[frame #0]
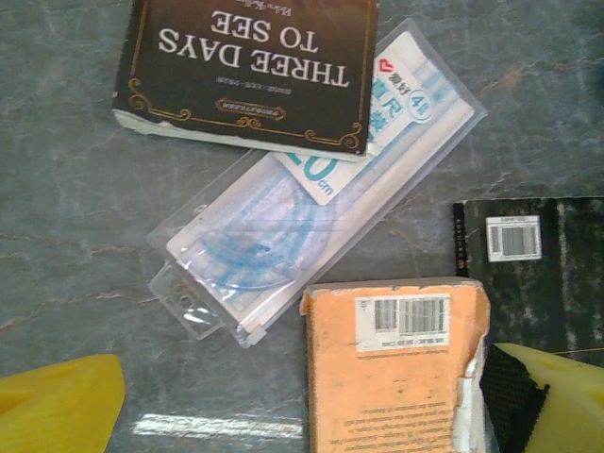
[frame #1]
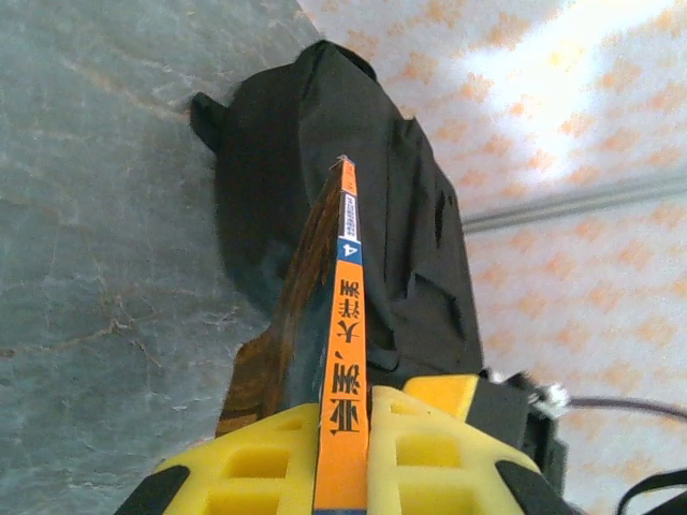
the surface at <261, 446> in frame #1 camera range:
0.069 metres
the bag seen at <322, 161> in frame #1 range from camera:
0.355 metres
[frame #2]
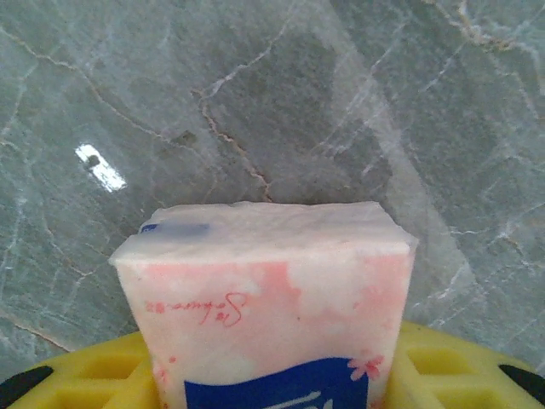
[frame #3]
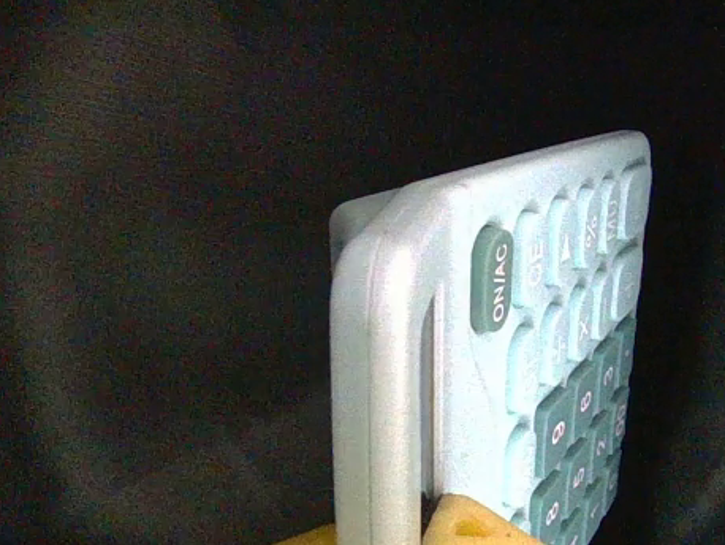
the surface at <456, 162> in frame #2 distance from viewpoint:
0.081 metres
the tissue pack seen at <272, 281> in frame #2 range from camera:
0.055 metres
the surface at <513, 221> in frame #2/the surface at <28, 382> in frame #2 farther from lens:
the surface at <513, 221> in frame #2
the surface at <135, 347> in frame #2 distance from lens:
0.072 metres
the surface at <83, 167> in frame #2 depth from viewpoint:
0.080 metres
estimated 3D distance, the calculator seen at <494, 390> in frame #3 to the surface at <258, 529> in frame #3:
0.154 metres
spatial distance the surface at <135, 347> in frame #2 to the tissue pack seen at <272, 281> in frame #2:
0.038 metres
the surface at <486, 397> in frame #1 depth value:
0.225 metres
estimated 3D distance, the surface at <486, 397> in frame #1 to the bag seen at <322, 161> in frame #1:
0.223 metres
